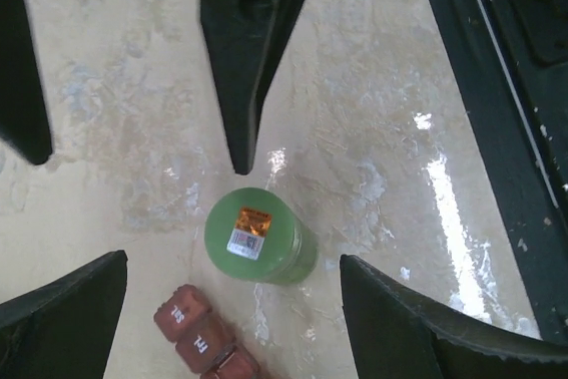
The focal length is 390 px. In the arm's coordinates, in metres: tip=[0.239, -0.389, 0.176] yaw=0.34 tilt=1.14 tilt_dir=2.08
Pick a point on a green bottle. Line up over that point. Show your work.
Green bottle: at (257, 242)
Going straight down, the gripper lands at: (273, 276)
Offset right in the image ~ -0.007 m
Offset up in the image ~ 0.017 m
Image right, in the arm's axes = (cos(yaw), sin(yaw)) = (cos(0.34), sin(0.34)) = (0.943, 0.333)
Image up, in the arm's axes = (-sin(yaw), cos(yaw)) = (-0.333, 0.943)
Move = offset right * image right + offset up * image up = -0.007 * (0.943, 0.333) + 0.017 * (-0.333, 0.943) = (-0.012, 0.014) m
Target = tip + move = (0.239, -0.389) + (-0.012, 0.014) = (0.227, -0.375) m
Length of the move = sqrt((-0.012)**2 + 0.014**2) = 0.018 m
Lined up before moving (within 0.02 m)? 0.018 < 0.02, so yes
